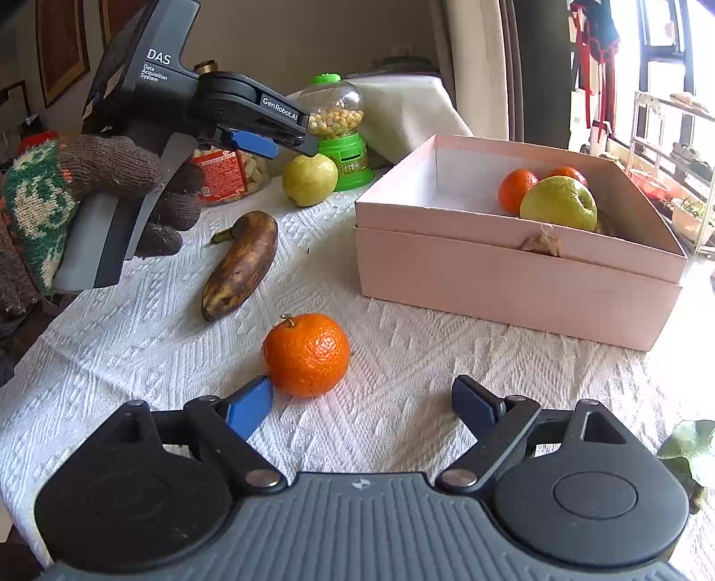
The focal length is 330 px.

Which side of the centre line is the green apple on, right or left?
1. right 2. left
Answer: 1. right
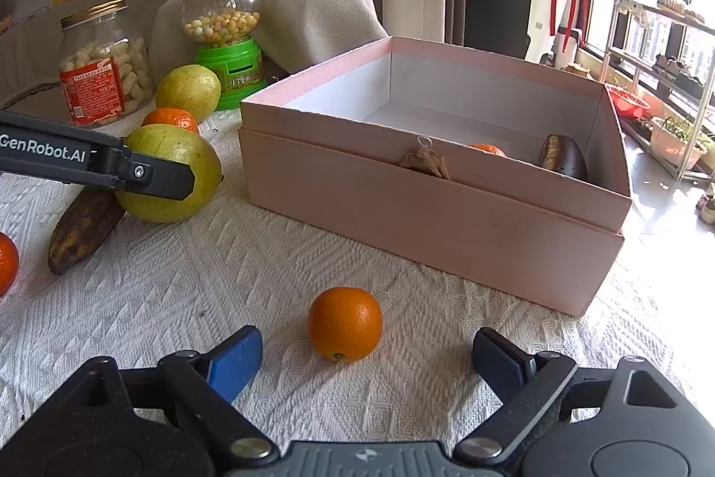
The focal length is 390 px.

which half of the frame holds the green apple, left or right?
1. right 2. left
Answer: 2. left
